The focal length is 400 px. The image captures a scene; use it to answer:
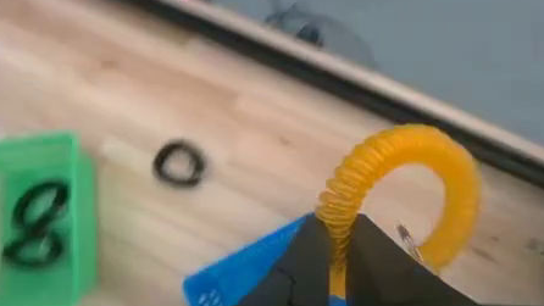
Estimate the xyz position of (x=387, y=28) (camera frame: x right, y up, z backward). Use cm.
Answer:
(39.1, 42.1, -132.5)

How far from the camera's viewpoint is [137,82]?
42.9cm

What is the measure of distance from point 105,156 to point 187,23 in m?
0.165

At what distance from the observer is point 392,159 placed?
103mm

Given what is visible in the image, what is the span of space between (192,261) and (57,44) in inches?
11.05

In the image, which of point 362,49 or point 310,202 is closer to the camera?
point 310,202

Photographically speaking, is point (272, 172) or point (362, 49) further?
point (362, 49)

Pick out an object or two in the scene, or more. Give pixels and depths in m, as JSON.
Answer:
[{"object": "orange keychain", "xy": [406, 193], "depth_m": 0.386}]

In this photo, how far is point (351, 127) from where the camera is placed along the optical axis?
1.324ft

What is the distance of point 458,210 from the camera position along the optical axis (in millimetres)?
116

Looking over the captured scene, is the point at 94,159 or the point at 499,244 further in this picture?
the point at 94,159

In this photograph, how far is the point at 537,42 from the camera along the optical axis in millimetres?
1289

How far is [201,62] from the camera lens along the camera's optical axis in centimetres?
42.9

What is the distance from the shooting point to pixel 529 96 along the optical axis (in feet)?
4.118

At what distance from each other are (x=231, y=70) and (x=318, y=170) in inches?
5.59

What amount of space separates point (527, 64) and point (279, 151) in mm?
1251

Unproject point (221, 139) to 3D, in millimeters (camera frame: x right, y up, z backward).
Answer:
(-51, 13, -409)

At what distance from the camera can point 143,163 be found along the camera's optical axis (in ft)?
1.341
